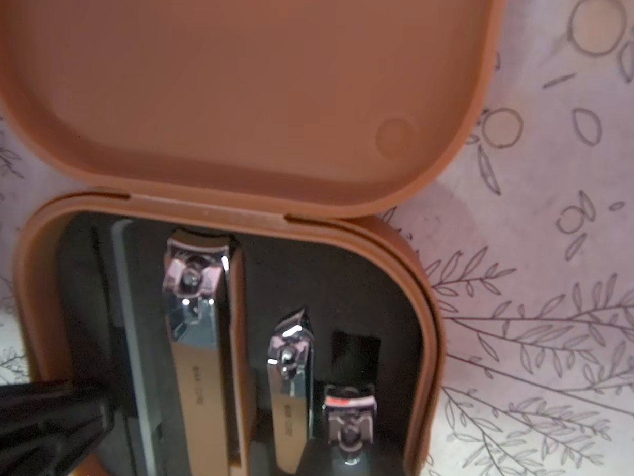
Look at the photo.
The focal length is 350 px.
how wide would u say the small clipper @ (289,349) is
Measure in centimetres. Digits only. 1.1
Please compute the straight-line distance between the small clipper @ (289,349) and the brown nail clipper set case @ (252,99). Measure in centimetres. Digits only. 5.7
